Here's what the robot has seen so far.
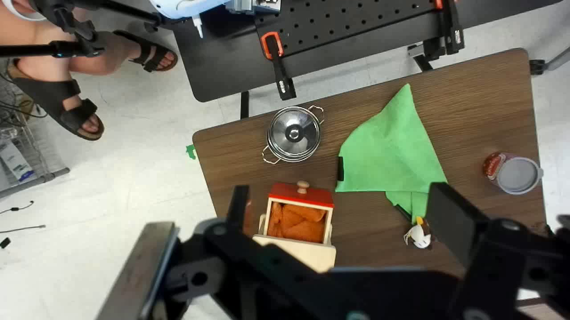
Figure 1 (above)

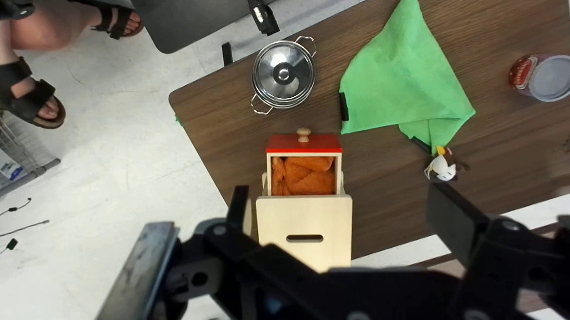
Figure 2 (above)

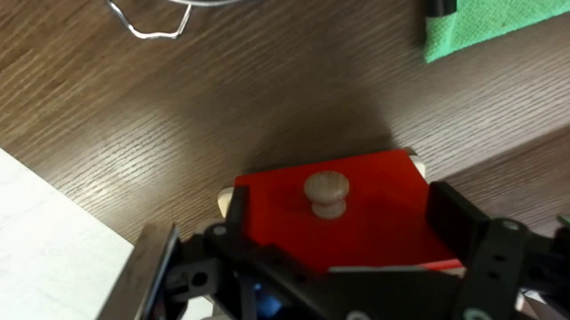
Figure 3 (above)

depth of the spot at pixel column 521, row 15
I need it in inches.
Looks like 6.6 inches.
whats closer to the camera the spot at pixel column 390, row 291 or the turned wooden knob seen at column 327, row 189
The spot at pixel column 390, row 291, I think.
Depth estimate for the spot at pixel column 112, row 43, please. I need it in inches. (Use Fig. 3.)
It's roughly 7.3 inches from the lens.
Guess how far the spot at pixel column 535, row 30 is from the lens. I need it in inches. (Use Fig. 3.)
The spot at pixel column 535, row 30 sits about 7.1 inches away.
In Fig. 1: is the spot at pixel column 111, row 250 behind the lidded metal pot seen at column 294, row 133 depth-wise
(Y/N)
Y.
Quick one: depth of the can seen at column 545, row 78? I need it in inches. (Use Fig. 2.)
About 18.3 inches.
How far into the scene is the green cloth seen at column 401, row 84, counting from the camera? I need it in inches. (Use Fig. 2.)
Somewhere near 19.8 inches.
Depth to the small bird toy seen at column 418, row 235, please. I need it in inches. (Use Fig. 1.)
Estimated at 23.5 inches.
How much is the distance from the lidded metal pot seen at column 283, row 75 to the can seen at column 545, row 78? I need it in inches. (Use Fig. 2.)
Somewhere around 14.8 inches.
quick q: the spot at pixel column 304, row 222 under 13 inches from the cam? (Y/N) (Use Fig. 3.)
Y.
